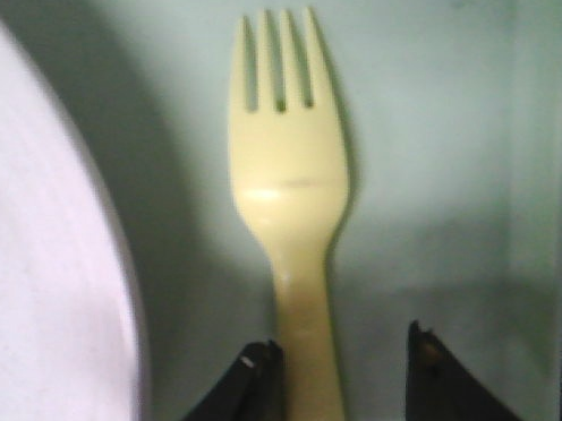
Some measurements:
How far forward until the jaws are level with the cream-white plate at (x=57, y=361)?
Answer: 2.1cm.
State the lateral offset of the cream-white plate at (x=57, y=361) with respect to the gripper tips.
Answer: Left: 7.2cm.
